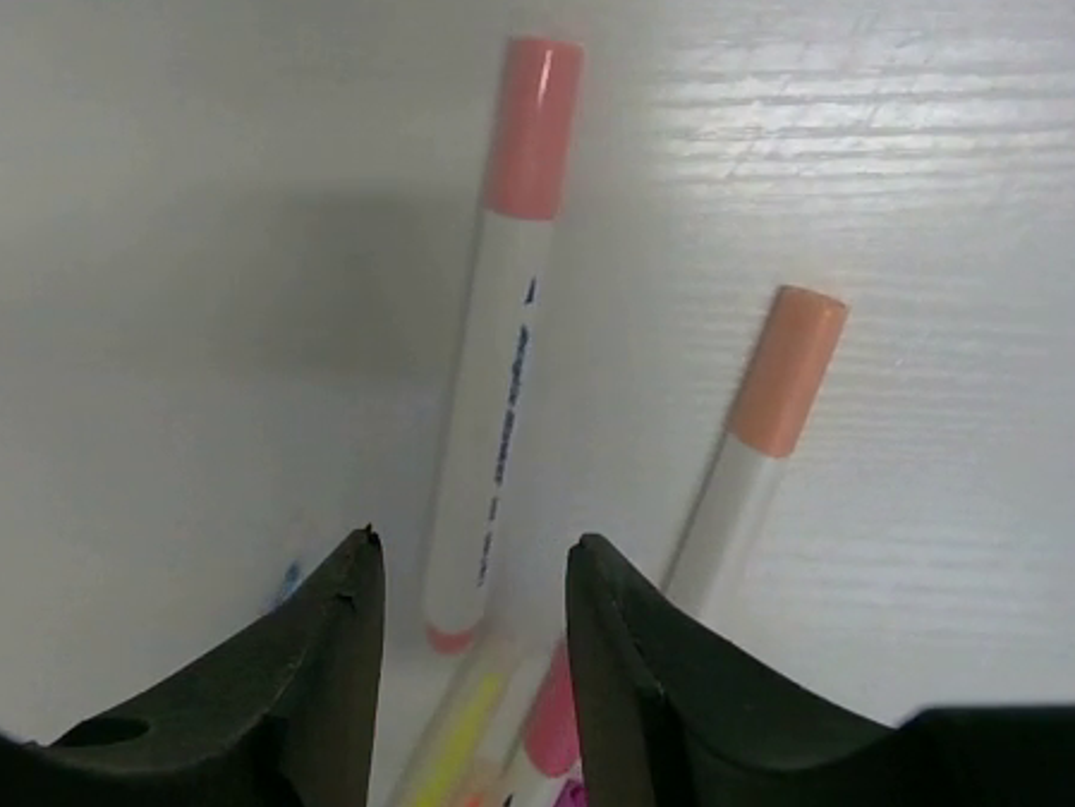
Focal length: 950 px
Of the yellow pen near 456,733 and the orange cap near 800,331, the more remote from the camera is the yellow pen.
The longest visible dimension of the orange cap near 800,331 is 32 millimetres.
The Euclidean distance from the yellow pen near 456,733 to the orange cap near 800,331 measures 116 millimetres.
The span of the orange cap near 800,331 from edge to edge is 13 millimetres.
